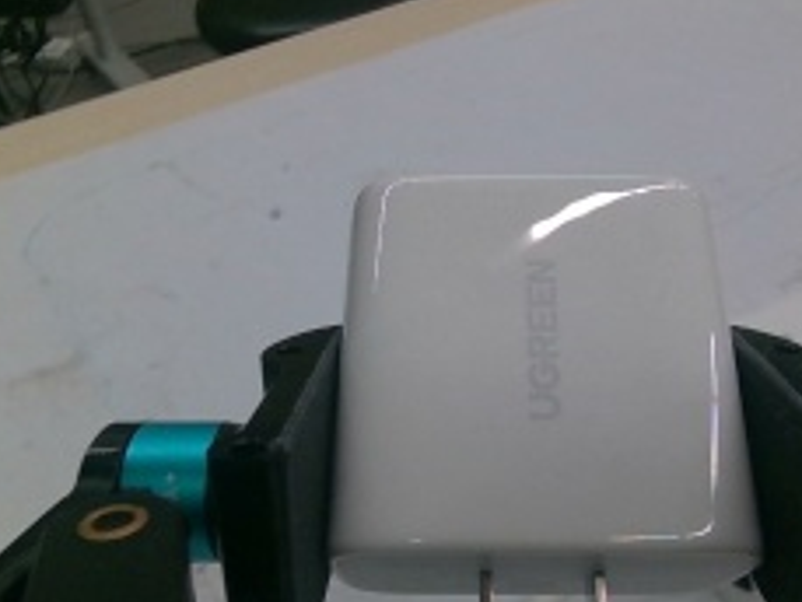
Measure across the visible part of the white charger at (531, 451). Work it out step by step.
Physical span ≈ 4.9 cm
Opposite edges: (337, 451), (744, 451)
Apparent span = 744 − 337 = 407 px
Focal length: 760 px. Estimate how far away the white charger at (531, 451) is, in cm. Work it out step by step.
Distance from the camera = focal length × physical span / apparent span = 760 × 4.9 / 407 = 9.1 cm
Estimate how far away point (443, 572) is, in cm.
9.0
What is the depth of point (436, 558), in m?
0.087
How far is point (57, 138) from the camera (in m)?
0.367
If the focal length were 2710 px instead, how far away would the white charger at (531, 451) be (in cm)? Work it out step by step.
Distance from the camera = focal length × physical span / apparent span = 2710 × 4.9 / 407 = 32.6 cm
